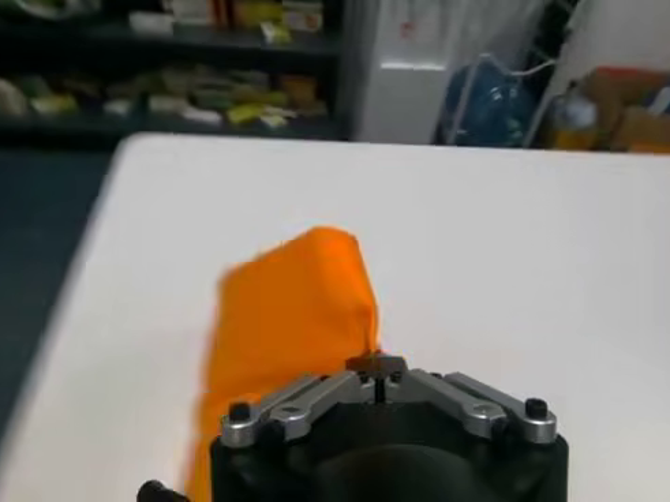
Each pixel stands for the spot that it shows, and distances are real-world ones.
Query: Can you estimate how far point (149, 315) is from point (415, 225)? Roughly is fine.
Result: 28 centimetres
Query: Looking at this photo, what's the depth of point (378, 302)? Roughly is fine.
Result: 42 centimetres
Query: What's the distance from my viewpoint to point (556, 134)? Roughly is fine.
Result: 192 centimetres
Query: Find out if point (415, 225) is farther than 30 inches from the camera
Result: no
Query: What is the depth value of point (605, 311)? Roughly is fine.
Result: 44 centimetres
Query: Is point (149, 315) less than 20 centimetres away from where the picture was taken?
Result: no
